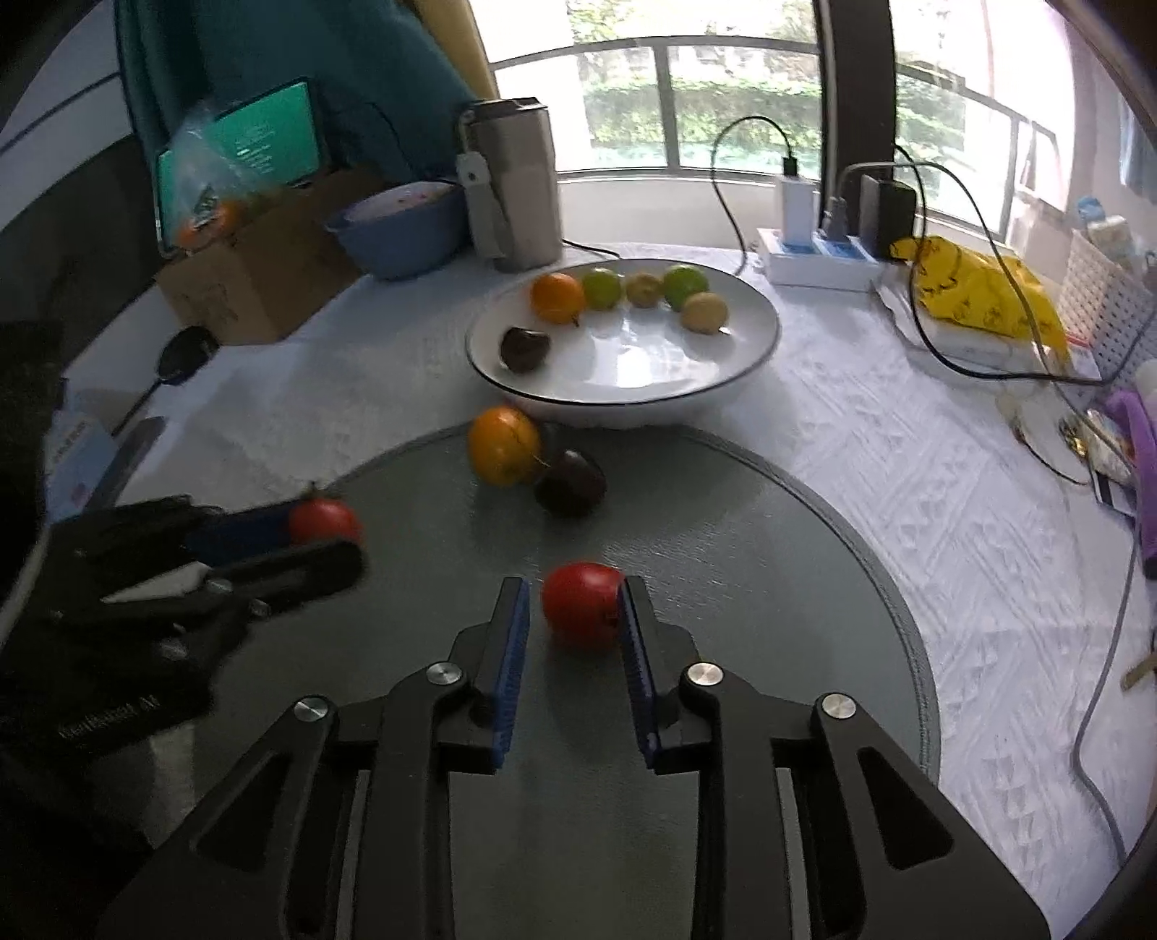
Operator: Is the dark fruit near x=572, y=484's width under 5 centimeters? (Y/N)
Robot: Y
Operator: What's the z-distance of the dark fruit near x=572, y=484 from the camera in centimetres?
Robot: 17.0 centimeters
Operator: what is distance of the blue bowl to the camera
Measure in centimetres.
Robot: 35.3 centimeters
Operator: What distance is there between the dark fruit near x=572, y=484 and the red tomato near x=580, y=595 in centimetres?
Robot: 5.2 centimeters
Operator: Tell me the distance from the camera to the red tomato near x=580, y=595. Measure in centimetres.
Robot: 12.9 centimeters
